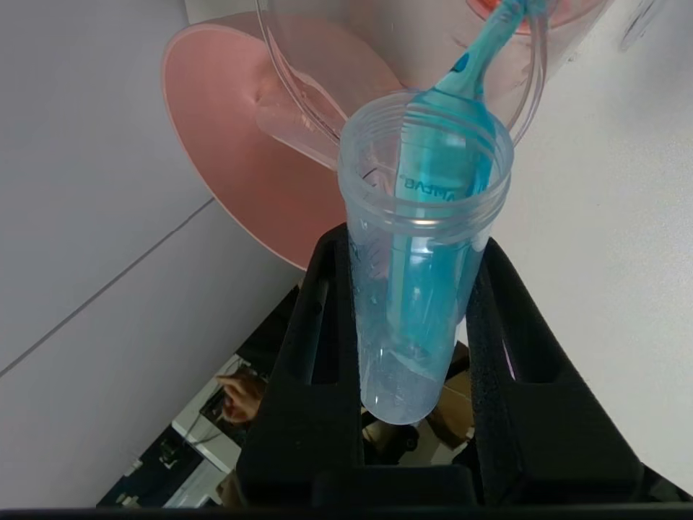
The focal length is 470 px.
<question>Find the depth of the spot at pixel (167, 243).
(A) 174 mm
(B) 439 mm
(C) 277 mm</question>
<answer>(B) 439 mm</answer>
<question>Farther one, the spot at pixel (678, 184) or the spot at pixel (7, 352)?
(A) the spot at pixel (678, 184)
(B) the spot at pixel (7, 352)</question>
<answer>(B) the spot at pixel (7, 352)</answer>
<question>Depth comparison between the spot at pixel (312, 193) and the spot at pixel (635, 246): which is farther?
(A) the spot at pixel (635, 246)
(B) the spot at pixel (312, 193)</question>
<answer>(B) the spot at pixel (312, 193)</answer>
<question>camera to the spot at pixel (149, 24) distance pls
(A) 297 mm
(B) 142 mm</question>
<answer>(A) 297 mm</answer>
